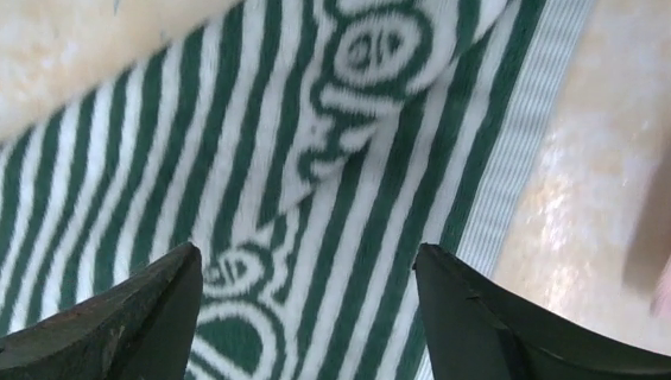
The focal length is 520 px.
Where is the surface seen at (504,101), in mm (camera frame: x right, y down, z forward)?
(69, -36, 210)

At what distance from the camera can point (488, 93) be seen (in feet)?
0.69

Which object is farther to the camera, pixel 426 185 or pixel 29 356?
pixel 426 185

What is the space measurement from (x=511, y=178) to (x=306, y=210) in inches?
3.46

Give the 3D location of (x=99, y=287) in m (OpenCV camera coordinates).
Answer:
(-0.106, 0.044, 0.228)

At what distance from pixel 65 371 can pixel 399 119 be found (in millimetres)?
170

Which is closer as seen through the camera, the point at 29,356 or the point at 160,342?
the point at 29,356

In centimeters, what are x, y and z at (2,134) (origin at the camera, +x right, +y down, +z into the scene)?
(-17.0, -2.8, 25.7)

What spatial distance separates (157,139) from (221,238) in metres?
0.05

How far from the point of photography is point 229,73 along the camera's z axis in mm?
218

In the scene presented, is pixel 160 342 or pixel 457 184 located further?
pixel 457 184

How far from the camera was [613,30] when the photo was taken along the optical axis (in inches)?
7.85

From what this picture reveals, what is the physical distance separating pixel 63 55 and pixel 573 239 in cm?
24.8

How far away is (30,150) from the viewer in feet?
0.78

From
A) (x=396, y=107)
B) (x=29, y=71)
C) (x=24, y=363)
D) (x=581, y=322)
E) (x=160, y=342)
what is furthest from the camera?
(x=29, y=71)

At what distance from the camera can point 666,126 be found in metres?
0.20

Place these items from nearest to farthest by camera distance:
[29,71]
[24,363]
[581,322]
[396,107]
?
[24,363] → [396,107] → [581,322] → [29,71]

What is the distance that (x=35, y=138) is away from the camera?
0.778ft

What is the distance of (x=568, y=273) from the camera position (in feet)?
0.71

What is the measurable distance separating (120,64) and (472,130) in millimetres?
164

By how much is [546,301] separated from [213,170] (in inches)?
5.96

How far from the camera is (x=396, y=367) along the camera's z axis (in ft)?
0.77

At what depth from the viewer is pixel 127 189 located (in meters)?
0.23
